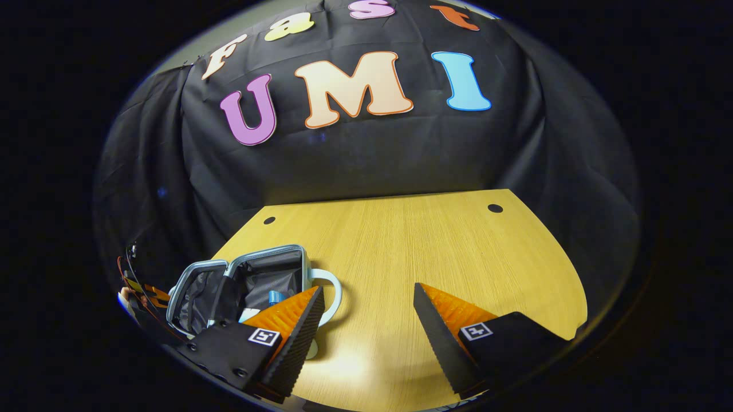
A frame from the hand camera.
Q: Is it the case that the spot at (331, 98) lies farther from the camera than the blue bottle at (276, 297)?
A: yes
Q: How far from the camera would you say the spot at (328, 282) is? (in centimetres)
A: 39.3 cm
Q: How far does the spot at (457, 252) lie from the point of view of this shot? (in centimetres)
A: 41.5 cm
